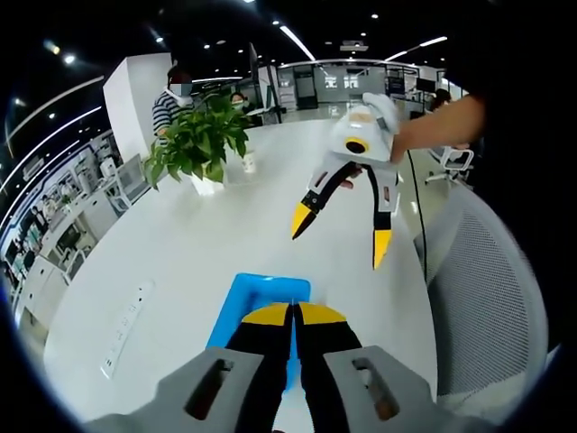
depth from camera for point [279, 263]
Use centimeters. ~36.8 cm.
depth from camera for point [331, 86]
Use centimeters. ~474.6 cm.
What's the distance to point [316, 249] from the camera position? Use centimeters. ~38.3 cm.
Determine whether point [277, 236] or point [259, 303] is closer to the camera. Point [259, 303].
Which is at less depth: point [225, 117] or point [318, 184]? Point [318, 184].
